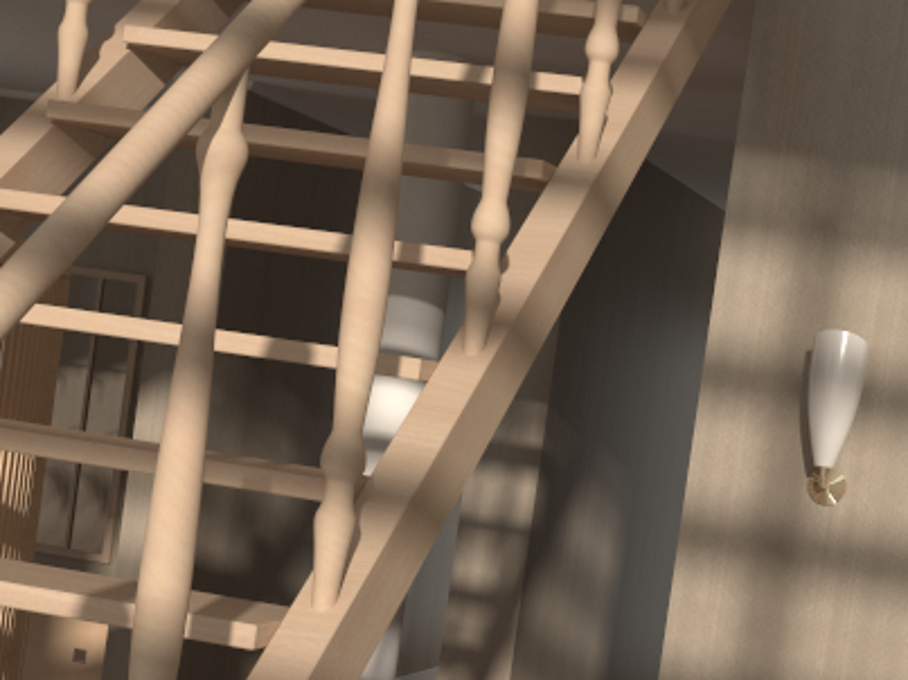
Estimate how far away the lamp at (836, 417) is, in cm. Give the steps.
Endpoints: (842, 330), (820, 505)
Real size ≈ 35.6 cm
Size in pixels = √((842 - 820)² + (505 - 330)²) = 176 px
Focal length ≈ 2000 px
Depth = focal length · real size / size in pixels = 2000 · 35.6 / 176 = 404.5 cm
